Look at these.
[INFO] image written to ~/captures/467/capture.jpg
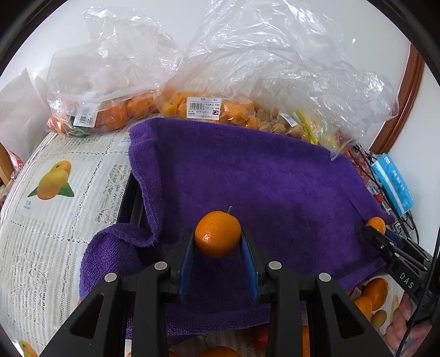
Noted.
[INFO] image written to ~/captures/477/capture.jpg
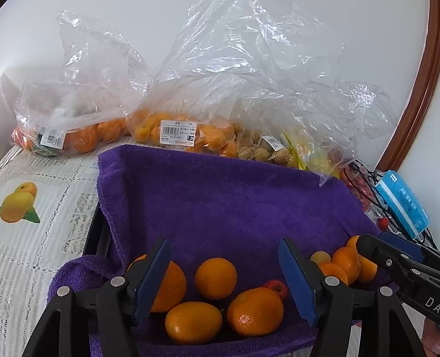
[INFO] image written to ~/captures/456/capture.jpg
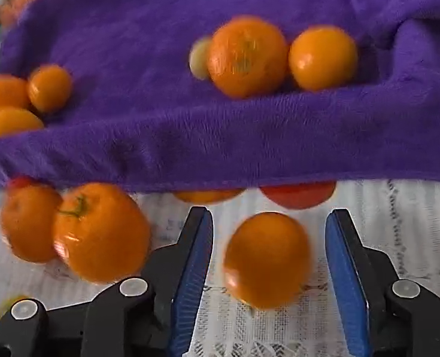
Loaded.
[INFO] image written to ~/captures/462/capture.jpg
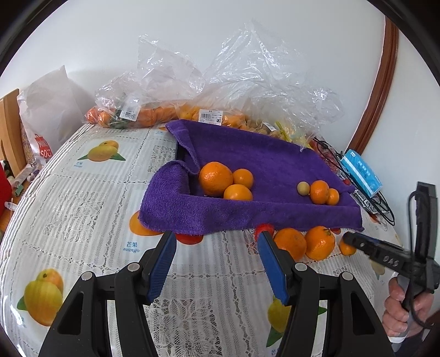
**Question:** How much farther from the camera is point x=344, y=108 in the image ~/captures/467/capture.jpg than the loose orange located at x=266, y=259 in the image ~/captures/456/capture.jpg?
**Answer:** 1.5 inches

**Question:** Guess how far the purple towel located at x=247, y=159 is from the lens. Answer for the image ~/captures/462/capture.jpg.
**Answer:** 12.4 inches

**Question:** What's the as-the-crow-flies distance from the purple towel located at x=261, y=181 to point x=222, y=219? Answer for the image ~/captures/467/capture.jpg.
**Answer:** 4.2 inches

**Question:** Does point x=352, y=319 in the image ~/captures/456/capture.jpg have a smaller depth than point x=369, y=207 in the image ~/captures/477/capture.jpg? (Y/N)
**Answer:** Y

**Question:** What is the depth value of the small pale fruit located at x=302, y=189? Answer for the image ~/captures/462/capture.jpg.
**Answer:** 10.4 inches

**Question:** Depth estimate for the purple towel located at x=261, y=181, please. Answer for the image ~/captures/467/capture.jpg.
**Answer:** 7.8 inches

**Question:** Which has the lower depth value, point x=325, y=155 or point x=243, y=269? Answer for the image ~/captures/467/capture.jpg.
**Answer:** Point x=243, y=269

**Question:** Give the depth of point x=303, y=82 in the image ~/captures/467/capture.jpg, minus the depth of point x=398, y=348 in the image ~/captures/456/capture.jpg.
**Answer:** 4.8 inches

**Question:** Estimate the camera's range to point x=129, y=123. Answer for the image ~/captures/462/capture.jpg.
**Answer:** 11.5 inches

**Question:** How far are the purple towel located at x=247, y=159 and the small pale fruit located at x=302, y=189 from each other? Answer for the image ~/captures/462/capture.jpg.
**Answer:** 4.6 inches

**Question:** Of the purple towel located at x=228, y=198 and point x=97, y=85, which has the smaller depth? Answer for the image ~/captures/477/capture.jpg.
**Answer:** Point x=97, y=85

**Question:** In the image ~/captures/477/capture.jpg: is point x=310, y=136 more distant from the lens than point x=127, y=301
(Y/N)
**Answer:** Y

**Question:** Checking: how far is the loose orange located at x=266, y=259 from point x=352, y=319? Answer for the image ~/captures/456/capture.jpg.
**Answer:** 1.8 inches

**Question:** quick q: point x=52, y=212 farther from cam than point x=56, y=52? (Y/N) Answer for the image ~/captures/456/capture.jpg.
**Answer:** N

